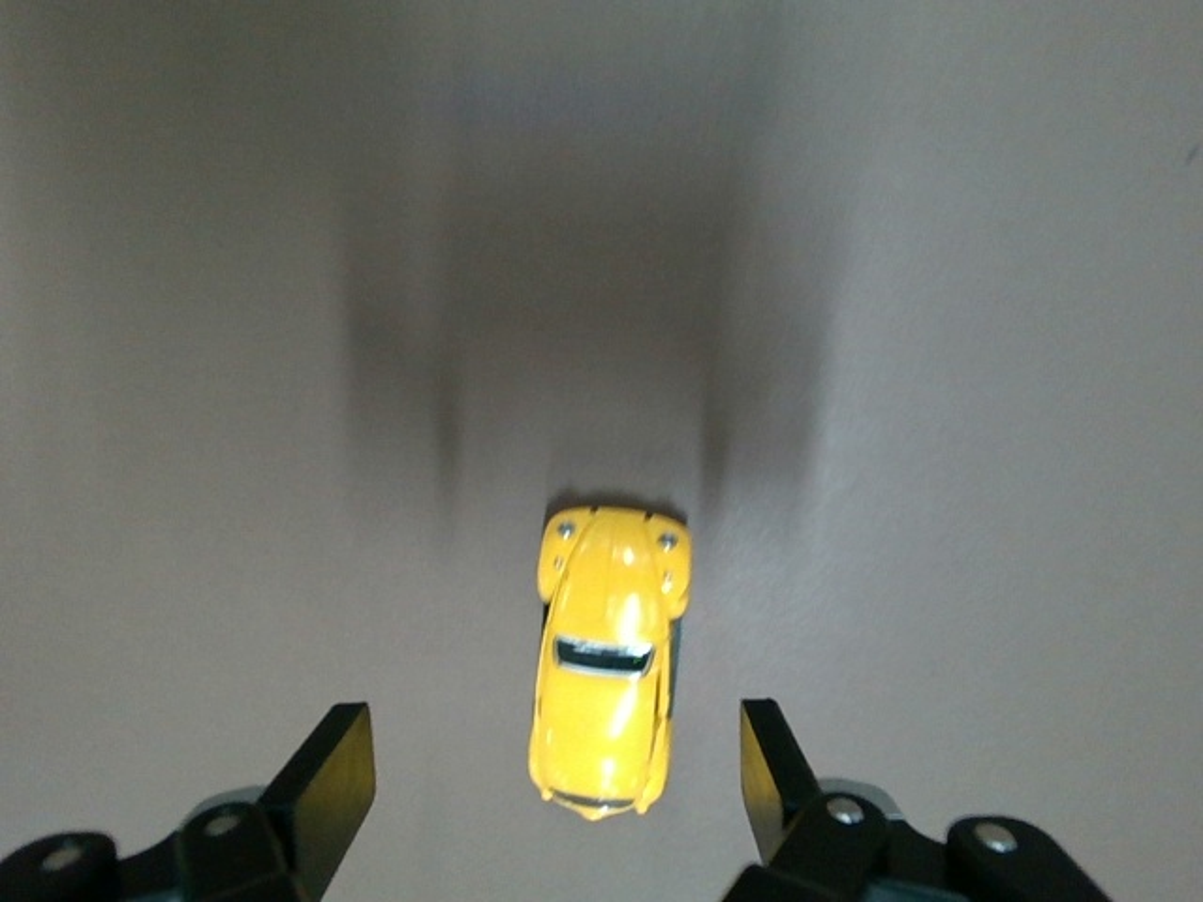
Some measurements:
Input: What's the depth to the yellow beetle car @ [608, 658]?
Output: ~20.2 cm
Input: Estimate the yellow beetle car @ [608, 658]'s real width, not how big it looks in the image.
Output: ~4.0 cm
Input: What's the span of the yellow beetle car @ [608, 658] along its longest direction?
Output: ~9.6 cm
